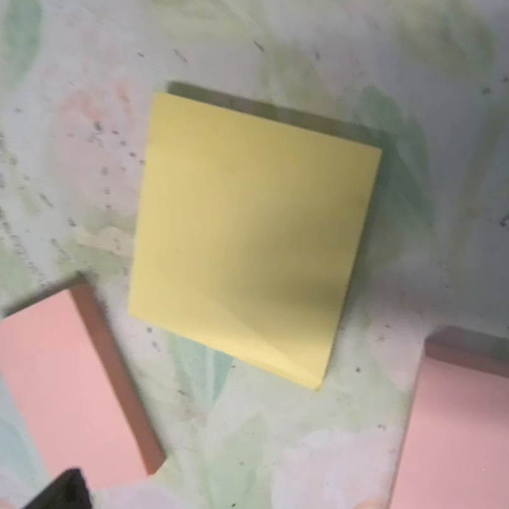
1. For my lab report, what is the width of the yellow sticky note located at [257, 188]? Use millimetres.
77 mm
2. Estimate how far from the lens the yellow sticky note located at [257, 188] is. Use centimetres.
14.1 cm
